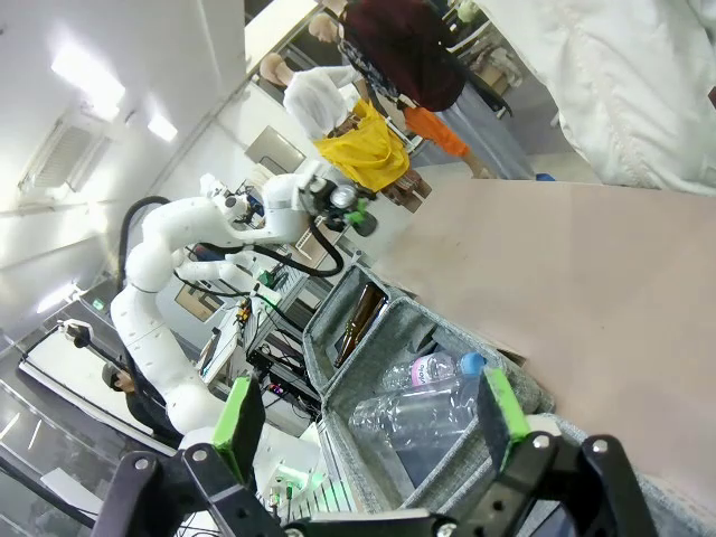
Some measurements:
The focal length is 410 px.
Looking through the camera, point 77,387 is about 2.98 m away.
Between point 90,59 and point 192,459, the one lying at greater depth is point 90,59.
In this image, the depth of point 21,339 is roughly 2.99 m.
The real-world distance between point 74,373 and point 186,44 is approximately 3.14 m.
